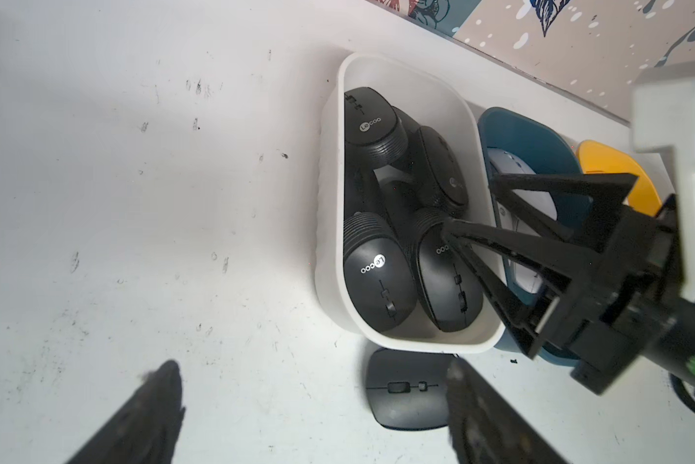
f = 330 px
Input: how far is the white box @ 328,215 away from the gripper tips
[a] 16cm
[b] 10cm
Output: a
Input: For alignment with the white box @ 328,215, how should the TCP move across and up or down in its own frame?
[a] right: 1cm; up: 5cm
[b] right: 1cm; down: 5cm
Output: b
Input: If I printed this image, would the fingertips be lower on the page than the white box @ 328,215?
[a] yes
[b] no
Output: a
